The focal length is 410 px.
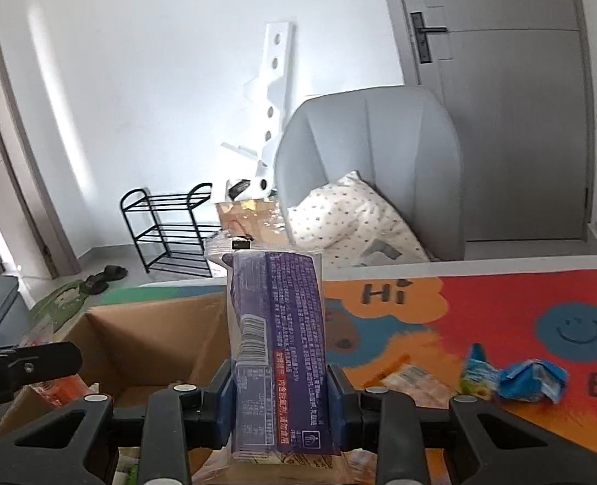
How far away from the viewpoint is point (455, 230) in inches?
34.77

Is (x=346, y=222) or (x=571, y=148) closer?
(x=346, y=222)

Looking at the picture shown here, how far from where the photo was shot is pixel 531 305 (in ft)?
1.22

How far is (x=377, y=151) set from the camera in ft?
3.30

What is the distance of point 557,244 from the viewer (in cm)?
172.6

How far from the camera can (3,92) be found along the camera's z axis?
84.53 inches

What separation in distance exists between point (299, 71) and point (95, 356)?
1.74 metres

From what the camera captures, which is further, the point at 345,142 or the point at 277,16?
the point at 277,16

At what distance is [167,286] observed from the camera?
1.927 ft

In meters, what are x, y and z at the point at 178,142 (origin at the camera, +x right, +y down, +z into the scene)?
(-0.667, -0.568, 2.190)

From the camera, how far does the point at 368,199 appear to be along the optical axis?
963 mm

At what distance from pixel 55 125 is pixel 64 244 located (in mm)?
866

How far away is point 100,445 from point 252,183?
194.4 centimetres

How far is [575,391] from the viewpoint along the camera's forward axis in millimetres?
261

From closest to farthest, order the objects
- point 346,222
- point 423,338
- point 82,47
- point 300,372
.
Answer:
point 300,372
point 423,338
point 346,222
point 82,47

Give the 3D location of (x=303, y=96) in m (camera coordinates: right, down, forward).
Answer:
(0.028, -0.694, 1.862)

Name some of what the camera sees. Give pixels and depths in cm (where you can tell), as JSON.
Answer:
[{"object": "long purple-wrapped snack bar", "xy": [278, 343], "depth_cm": 12.8}, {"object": "box", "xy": [141, 339], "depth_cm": 35.7}, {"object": "colourful table mat", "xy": [520, 294], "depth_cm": 39.2}, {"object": "clear cracker packet", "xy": [411, 377]}]

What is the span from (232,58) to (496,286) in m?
1.82
